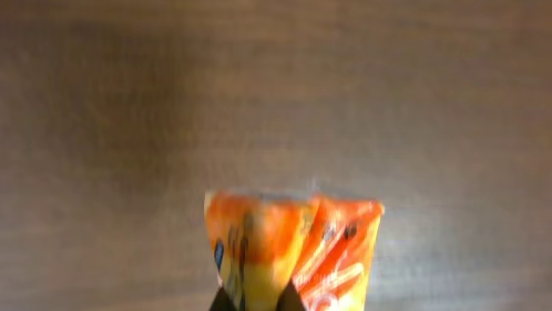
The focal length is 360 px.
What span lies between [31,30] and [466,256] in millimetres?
256

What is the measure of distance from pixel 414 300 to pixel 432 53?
14.3 centimetres

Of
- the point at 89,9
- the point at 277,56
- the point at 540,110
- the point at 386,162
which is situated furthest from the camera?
the point at 540,110

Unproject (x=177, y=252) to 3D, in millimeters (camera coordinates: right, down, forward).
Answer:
(-48, 47, 171)

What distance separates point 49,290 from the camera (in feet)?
0.514

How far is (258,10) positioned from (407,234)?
0.145 m

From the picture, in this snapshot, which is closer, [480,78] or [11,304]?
[11,304]

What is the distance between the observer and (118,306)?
6.56 inches

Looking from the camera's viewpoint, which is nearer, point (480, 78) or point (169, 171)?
point (169, 171)

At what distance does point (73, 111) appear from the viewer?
14.9 cm

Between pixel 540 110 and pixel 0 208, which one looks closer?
pixel 0 208

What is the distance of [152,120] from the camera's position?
6.27 inches

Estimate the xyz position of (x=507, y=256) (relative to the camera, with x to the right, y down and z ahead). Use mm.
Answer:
(149, 65, 233)

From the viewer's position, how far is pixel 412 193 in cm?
20.4

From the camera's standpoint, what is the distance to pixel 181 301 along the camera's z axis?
0.176 m

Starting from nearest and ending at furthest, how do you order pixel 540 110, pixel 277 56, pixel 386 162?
pixel 277 56 → pixel 386 162 → pixel 540 110

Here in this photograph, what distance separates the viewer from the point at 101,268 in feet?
0.531

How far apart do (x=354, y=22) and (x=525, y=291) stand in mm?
214

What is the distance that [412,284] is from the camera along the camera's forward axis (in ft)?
0.705

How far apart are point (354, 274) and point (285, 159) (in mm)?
70

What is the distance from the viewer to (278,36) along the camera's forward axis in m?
0.170

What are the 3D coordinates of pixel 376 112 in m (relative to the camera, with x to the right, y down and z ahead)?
(0.052, -0.022, 0.190)

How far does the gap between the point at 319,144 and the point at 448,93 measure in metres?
0.079
